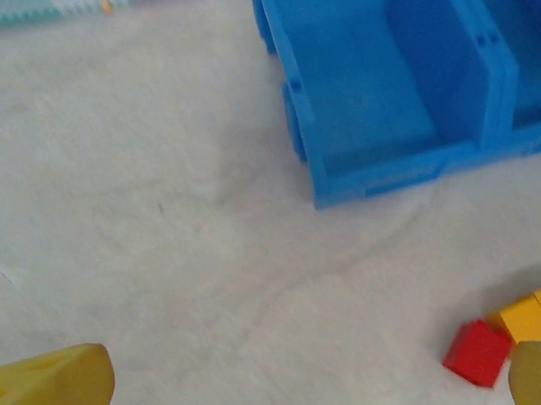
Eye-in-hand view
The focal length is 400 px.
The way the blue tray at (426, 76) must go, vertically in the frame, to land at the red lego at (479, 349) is down.
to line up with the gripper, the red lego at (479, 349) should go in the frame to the left.
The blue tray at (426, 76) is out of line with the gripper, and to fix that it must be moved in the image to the left.
